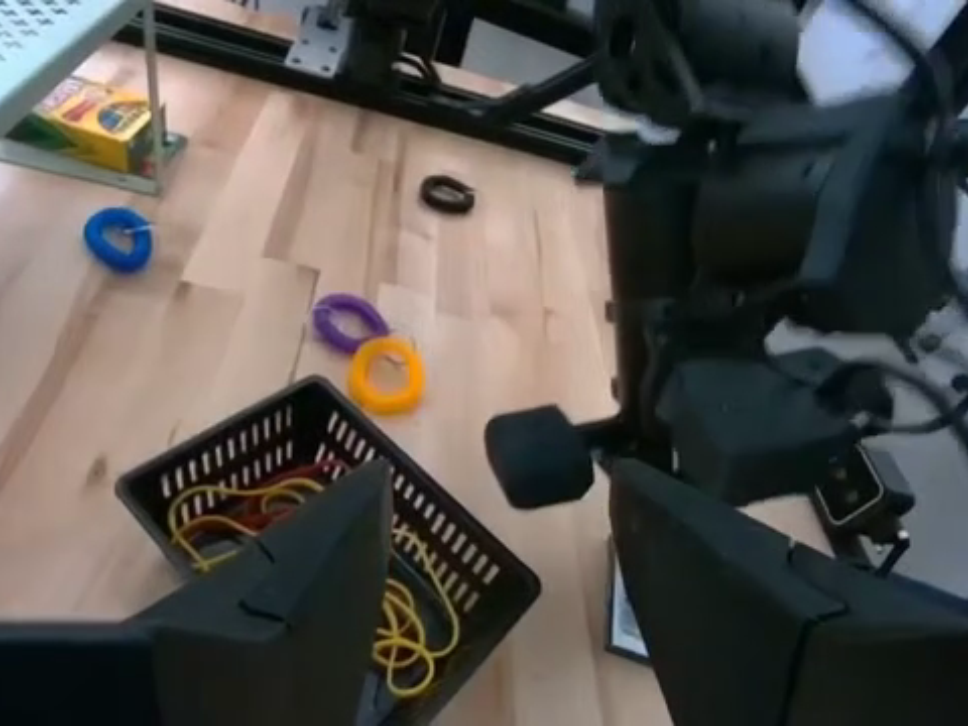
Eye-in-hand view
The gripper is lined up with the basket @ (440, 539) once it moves 1.4 centimetres left and 13.0 centimetres down.
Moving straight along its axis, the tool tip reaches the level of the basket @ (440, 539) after 17.2 centimetres.
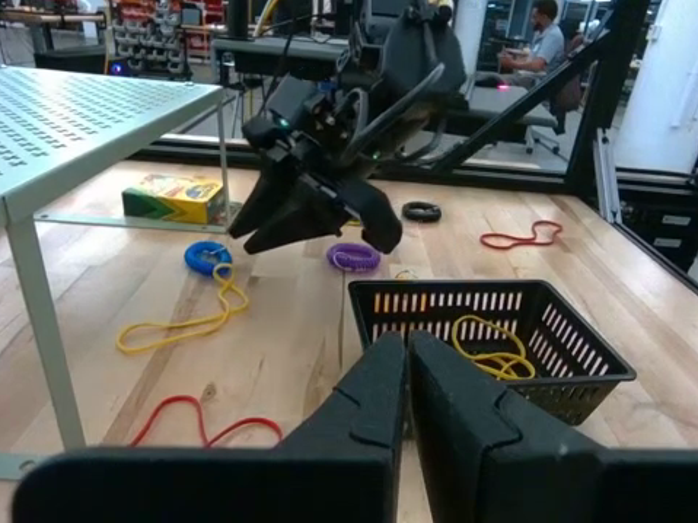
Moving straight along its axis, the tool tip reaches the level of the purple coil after 36.2 centimetres.
